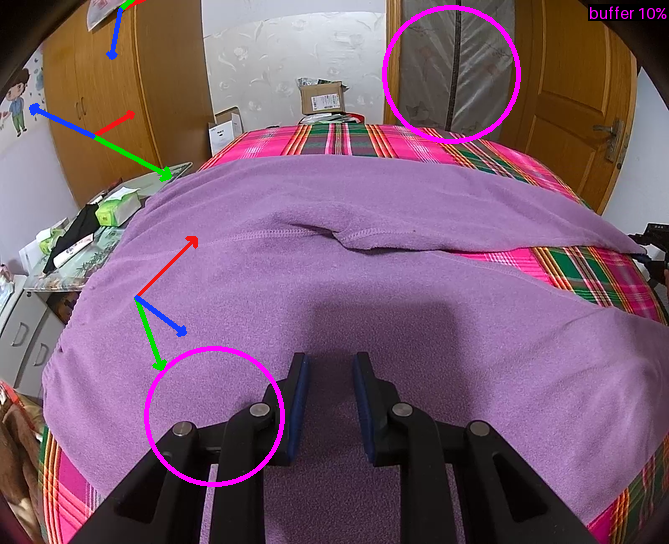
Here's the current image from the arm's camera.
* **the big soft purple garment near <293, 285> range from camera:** 15.6 cm
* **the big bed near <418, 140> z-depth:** 40.3 cm
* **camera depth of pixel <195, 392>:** 11.2 cm
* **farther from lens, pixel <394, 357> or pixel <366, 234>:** pixel <366, 234>
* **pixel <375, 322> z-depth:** 14.1 cm
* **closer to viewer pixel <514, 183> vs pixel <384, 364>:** pixel <384, 364>
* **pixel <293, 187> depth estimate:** 23.3 cm
